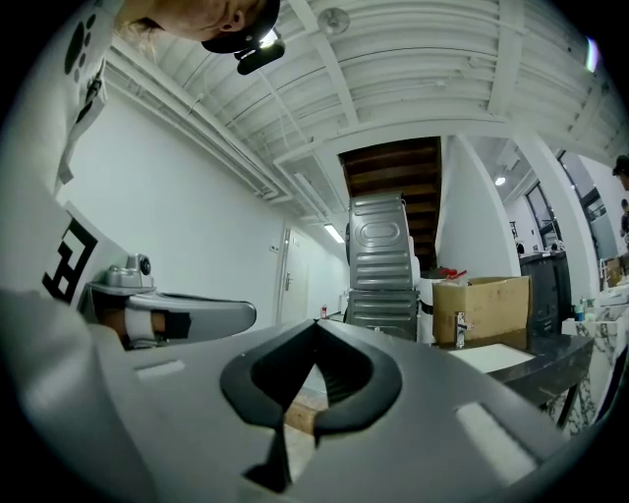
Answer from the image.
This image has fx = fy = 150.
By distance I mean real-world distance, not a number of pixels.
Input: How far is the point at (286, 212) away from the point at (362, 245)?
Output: 1.61 metres.
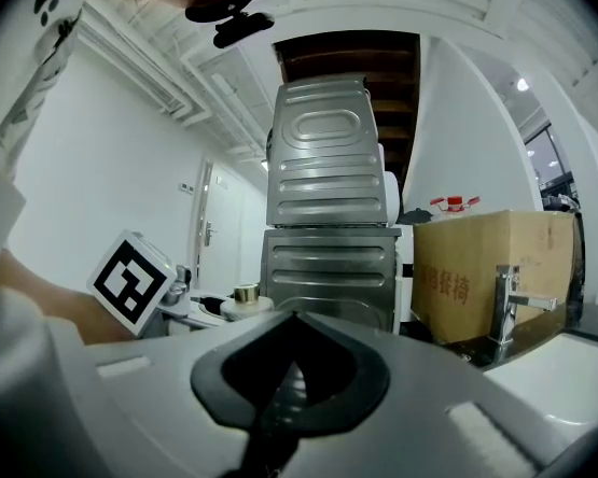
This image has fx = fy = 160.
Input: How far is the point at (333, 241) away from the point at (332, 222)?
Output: 0.06 metres.
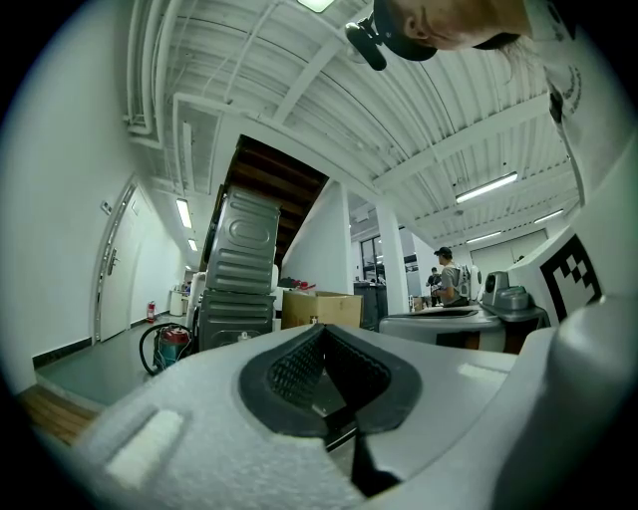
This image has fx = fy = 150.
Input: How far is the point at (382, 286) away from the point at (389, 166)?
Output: 1.51 metres.
